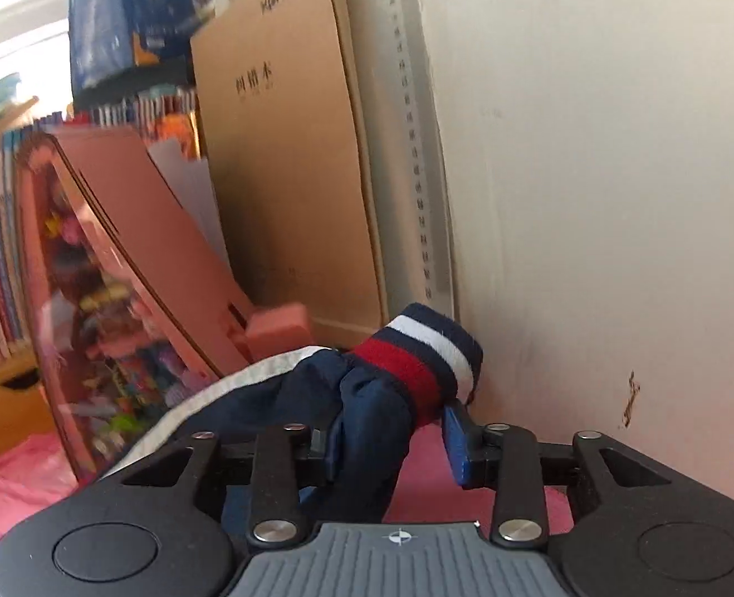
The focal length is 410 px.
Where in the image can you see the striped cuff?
(423, 365)

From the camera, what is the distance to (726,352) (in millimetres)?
114

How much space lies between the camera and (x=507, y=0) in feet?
0.475

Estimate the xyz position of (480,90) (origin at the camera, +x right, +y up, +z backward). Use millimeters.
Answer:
(52, 100, -178)

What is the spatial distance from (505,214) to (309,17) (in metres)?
0.172

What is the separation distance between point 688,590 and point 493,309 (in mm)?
190

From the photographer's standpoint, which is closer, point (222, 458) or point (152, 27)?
point (222, 458)

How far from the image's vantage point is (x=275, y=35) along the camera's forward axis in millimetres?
242

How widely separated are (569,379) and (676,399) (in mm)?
58

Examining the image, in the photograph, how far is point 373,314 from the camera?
0.852 feet

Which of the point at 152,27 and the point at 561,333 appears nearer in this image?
the point at 561,333

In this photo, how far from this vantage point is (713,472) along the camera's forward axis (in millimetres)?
122

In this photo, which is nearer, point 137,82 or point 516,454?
point 516,454

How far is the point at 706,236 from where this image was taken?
113 millimetres

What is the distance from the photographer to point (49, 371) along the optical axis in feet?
0.653

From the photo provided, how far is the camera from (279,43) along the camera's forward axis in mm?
241

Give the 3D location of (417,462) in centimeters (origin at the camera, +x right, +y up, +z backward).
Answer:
(2.7, -9.0, -21.8)

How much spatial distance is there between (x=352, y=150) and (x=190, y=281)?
0.381ft
